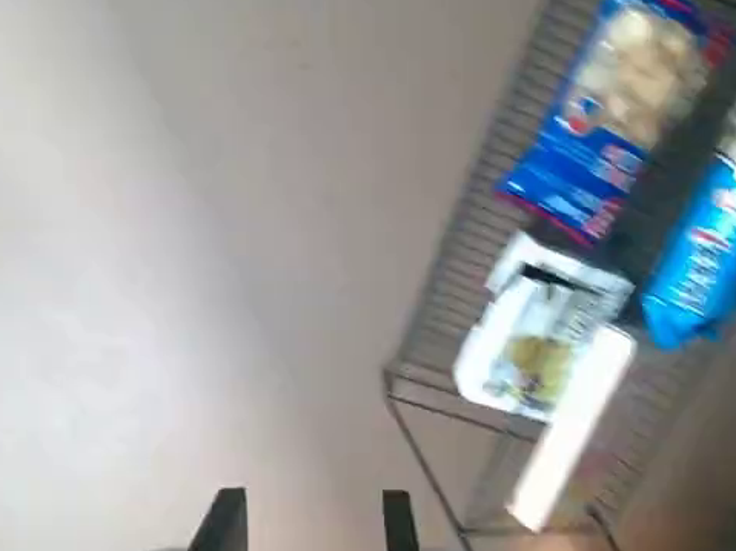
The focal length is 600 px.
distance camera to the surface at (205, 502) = 25.5 inches.
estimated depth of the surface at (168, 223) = 21.9 inches.
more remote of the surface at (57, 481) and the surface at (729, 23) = The surface at (57, 481).
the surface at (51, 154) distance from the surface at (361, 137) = 11.1 inches.
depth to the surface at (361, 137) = 21.2 inches.
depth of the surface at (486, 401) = 22.0 inches.
